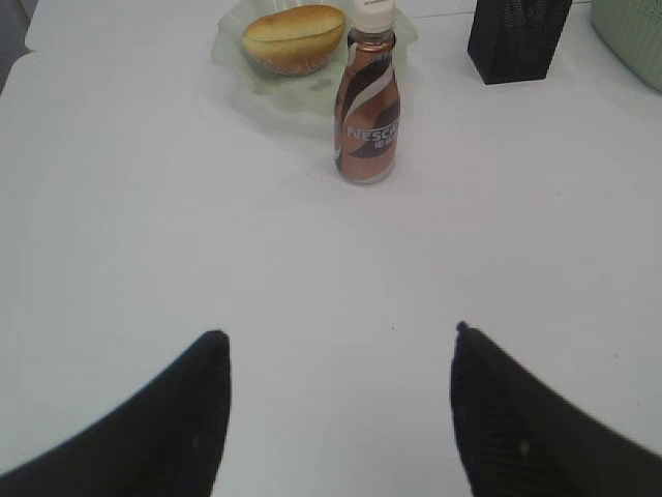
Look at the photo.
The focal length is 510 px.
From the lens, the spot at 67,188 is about 19in away.
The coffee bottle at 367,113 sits 17in from the camera.
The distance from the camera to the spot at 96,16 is 27in.
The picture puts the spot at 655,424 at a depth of 13in.
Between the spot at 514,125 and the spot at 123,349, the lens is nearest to the spot at 123,349.
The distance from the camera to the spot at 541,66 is 23in.
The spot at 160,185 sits 19in from the camera.
